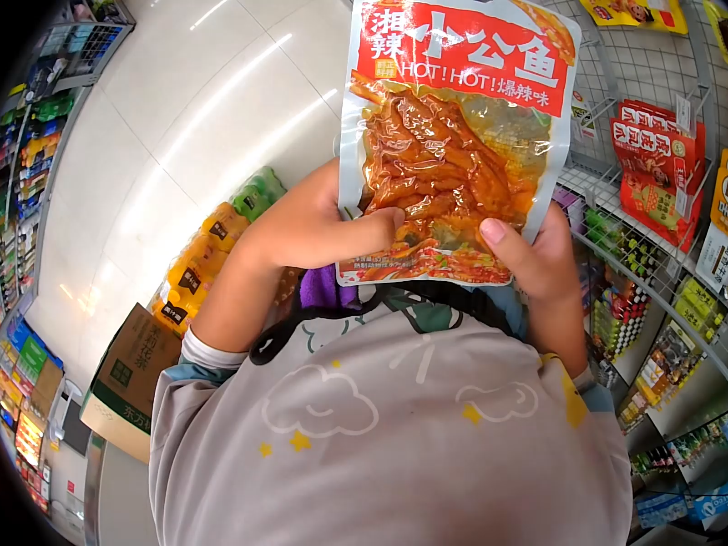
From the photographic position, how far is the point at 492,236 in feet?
0.562

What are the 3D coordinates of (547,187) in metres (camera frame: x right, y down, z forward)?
(0.124, -0.060, 0.155)

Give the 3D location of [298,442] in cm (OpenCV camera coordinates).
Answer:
(-4.9, 11.7, 16.4)

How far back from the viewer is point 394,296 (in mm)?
270

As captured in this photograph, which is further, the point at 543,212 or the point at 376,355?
the point at 376,355

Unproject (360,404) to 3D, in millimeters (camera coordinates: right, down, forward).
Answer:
(-5, 100, 197)

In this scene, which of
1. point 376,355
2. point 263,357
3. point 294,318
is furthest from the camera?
point 376,355

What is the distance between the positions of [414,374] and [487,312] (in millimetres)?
111

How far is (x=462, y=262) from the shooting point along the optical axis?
201 mm

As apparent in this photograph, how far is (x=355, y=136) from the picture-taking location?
0.528 feet

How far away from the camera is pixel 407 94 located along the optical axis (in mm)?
143

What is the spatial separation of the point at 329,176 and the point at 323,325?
0.491 ft

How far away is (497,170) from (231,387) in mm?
284

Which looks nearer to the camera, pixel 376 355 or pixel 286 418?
pixel 286 418

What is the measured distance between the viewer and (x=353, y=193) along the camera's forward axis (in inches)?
7.01

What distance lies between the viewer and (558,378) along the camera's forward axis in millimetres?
218

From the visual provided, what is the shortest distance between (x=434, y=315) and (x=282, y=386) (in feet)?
0.481

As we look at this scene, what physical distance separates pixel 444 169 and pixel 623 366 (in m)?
1.923

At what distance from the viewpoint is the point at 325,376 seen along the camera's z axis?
200 millimetres

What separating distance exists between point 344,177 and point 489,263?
128 mm

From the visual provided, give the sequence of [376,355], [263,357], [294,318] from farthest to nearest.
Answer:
[376,355] > [294,318] > [263,357]

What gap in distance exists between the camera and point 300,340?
0.262 metres
